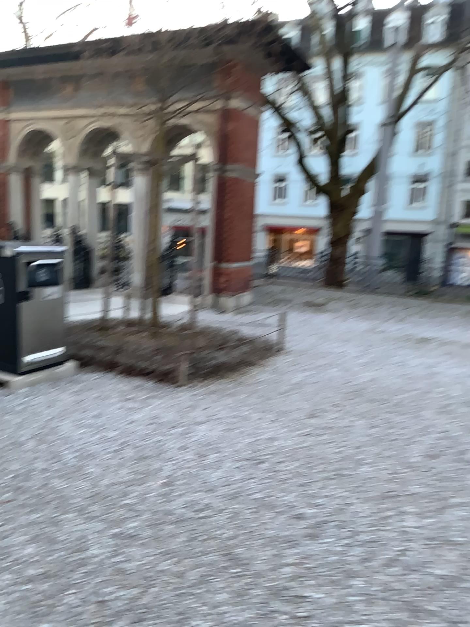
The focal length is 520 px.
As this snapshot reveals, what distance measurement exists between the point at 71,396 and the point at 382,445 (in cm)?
277

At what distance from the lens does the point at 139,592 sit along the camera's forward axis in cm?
225

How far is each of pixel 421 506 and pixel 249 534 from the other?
1102mm

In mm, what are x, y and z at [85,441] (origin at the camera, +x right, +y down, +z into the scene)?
(-1087, 983, 3799)

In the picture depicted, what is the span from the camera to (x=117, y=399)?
15.8 feet

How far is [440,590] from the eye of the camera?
92.2 inches

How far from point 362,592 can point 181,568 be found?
2.71 ft

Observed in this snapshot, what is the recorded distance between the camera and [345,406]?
16.0 feet

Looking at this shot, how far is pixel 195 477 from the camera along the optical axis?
10.9 feet

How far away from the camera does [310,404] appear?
16.1ft

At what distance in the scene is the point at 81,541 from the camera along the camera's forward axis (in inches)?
102

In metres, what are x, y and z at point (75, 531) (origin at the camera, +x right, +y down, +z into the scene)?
(-0.81, 1.15, 2.66)

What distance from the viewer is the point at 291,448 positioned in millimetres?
3879

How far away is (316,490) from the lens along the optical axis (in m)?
3.24

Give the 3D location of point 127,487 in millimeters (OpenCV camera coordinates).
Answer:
(-647, 1095, 3145)

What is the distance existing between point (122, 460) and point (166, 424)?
31.2 inches
